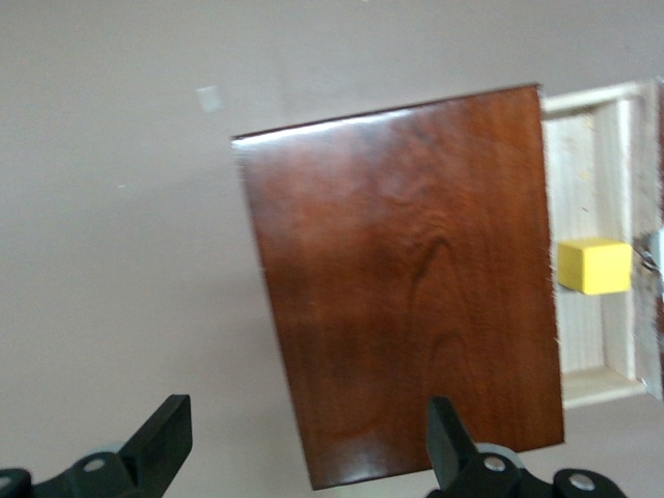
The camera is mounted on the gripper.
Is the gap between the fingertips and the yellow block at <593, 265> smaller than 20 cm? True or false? false
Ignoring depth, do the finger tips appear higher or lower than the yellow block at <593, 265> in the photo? lower
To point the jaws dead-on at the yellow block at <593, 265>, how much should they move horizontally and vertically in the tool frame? 27.2 cm to the right, 2.9 cm up
